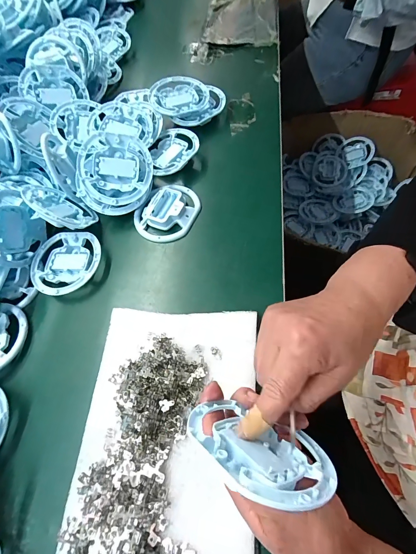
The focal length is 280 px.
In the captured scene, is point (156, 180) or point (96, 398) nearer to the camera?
point (96, 398)

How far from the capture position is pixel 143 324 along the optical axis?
0.358 meters

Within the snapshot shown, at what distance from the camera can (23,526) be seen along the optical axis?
11.54 inches

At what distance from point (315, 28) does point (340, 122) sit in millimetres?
244

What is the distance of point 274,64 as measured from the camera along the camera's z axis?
1.838ft

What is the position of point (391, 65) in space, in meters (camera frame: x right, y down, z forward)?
(0.468, -0.540, 0.717)

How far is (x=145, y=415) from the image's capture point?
29.9cm

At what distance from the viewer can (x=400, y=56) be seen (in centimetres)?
70.4

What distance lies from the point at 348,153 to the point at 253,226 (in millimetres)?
689

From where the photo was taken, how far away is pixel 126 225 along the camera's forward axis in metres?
0.454

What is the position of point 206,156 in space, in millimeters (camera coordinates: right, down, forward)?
(-3, -211, 494)

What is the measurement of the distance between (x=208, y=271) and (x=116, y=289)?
0.134m

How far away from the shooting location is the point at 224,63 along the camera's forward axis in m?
0.600

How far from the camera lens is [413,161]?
837 mm

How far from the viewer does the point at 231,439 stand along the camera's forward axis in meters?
0.209

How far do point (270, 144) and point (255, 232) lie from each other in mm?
180

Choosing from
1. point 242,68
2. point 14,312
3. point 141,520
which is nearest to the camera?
point 141,520

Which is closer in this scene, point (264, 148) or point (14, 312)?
point (14, 312)

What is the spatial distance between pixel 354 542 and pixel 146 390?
213 millimetres

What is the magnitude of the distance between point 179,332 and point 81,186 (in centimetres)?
26.5

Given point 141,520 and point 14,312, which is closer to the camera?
point 141,520

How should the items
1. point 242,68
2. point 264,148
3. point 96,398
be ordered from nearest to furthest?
point 96,398 < point 264,148 < point 242,68

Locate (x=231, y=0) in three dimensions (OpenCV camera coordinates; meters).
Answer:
(0.057, -0.672, 0.682)
